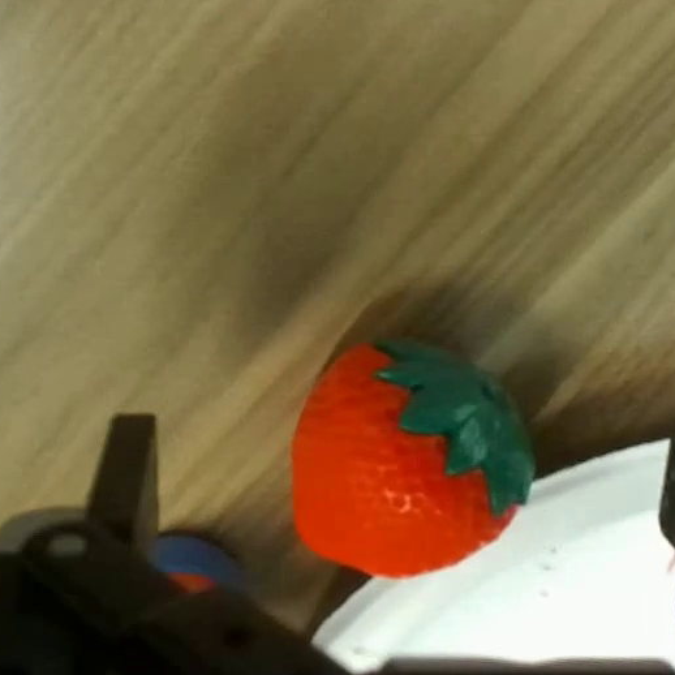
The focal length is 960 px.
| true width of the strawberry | 0.044 meters. |
